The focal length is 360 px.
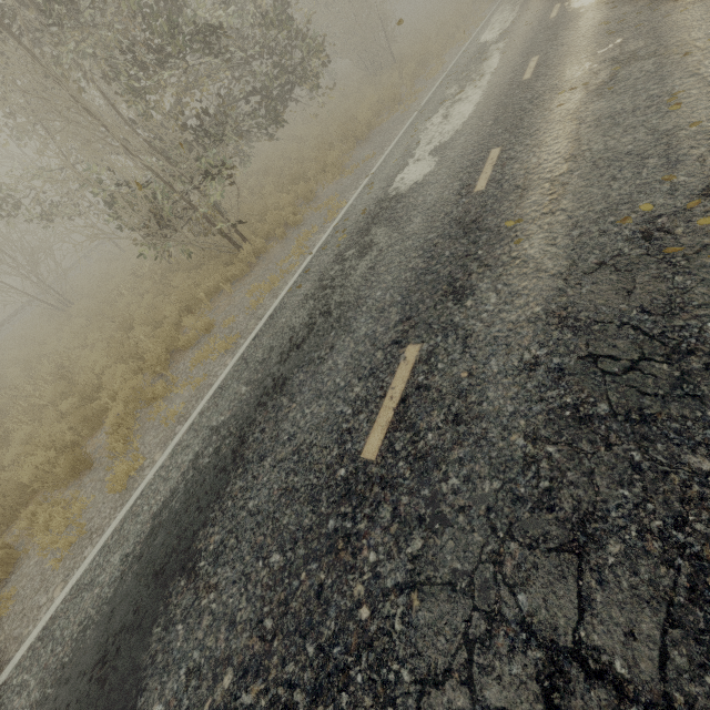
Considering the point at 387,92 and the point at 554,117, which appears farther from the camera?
the point at 387,92

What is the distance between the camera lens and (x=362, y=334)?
4.94 meters

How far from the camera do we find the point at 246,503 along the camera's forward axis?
3924 mm

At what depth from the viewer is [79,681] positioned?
3479 mm

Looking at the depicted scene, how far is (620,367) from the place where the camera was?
300 centimetres

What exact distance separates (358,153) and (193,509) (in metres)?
12.1

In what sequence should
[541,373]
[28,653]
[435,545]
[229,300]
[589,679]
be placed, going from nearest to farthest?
[589,679] → [435,545] → [541,373] → [28,653] → [229,300]

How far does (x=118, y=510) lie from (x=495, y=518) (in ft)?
18.0

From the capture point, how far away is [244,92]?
1134 cm

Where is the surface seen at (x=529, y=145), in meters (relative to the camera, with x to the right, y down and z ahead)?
(3.07, -3.68, 6.24)

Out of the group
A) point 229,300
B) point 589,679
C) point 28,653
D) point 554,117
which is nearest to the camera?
point 589,679

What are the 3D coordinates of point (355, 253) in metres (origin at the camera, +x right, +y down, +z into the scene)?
(0.01, -1.94, 6.79)

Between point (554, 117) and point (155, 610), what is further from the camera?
point (554, 117)

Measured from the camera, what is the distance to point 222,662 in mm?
2908

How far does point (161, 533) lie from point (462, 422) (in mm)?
3819

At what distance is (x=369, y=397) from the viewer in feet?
13.4

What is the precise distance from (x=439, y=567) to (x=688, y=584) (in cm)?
143

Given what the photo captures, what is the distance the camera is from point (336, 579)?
2910 mm

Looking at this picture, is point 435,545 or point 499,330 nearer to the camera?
point 435,545

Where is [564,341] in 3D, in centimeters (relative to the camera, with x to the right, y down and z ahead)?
(200, -13, 340)

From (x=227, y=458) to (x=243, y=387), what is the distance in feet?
4.26

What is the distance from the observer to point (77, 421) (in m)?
7.42
